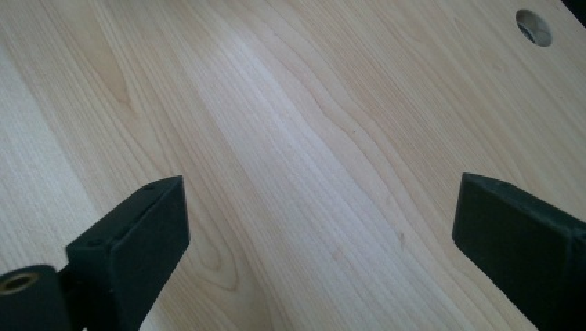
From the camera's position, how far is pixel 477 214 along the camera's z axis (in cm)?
8.2

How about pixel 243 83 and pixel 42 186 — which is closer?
pixel 42 186

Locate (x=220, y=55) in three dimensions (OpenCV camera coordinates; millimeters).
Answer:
(-48, -73, 200)

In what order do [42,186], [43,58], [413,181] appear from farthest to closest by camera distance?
[413,181] → [43,58] → [42,186]

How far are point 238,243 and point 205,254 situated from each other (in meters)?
0.02

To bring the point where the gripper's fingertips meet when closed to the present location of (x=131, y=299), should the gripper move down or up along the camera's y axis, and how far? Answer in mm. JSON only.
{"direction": "down", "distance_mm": 22}

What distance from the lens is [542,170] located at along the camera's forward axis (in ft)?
0.84

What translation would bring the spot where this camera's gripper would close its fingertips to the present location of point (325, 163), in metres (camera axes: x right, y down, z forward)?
(0.013, -0.008, 0.084)

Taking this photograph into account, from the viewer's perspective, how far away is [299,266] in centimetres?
17.0

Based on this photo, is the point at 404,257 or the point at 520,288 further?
the point at 404,257

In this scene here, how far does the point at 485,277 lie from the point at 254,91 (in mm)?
200

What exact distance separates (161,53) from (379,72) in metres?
0.16

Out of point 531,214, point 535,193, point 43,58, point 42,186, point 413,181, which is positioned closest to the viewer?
point 531,214

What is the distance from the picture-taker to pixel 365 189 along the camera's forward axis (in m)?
0.20

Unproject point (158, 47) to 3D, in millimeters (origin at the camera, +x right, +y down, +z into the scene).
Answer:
(-85, -75, 189)

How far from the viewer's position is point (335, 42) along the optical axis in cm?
23.4

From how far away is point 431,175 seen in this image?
218mm

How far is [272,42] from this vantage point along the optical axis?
216 millimetres

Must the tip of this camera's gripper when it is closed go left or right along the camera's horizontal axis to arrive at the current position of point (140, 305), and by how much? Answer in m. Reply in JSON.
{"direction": "left", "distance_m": 0.042}

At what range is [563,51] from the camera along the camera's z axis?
0.33 meters

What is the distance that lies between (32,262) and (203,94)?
121 millimetres

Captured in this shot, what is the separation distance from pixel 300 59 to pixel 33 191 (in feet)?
0.57

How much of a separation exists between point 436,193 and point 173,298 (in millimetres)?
180

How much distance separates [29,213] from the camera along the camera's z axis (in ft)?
0.47

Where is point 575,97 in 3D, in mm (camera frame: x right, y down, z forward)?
(289, -70, 305)

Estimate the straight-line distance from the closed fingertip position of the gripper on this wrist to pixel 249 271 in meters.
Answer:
0.08

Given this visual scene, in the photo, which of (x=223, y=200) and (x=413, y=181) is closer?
(x=223, y=200)
